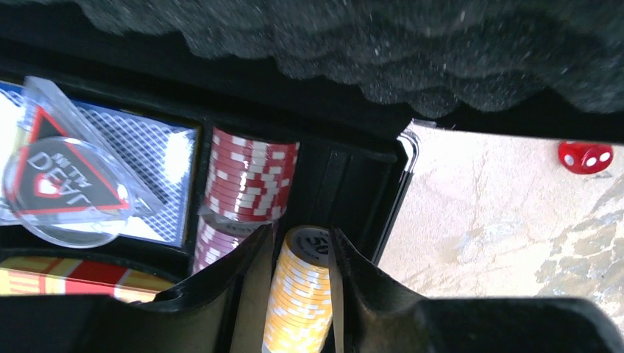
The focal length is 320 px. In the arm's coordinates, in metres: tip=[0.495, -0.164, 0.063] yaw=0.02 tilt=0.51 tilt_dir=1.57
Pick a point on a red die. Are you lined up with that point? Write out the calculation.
Red die: pixel (586, 158)
Where the gripper would land: (301, 206)
Offset right in the image ≈ 0.157 m
Offset up in the image ≈ 0.028 m
Image right, in the arm's axes = (cos(yaw), sin(yaw)) = (cos(0.02), sin(0.02)) = (1.000, 0.020)
Image up, in the arm's axes = (-sin(yaw), cos(yaw)) = (-0.020, 1.000)
Move = offset right * image right + offset up * image up = 0.157 * (1.000, 0.020) + 0.028 * (-0.020, 1.000) = (0.156, 0.031) m
Target = tip + move = (0.495, -0.164) + (0.156, 0.031) = (0.651, -0.133) m
Distance to move = sqrt(0.156^2 + 0.031^2) = 0.159 m
Lined up (within 0.02 m)? 0.159 >= 0.02, so no
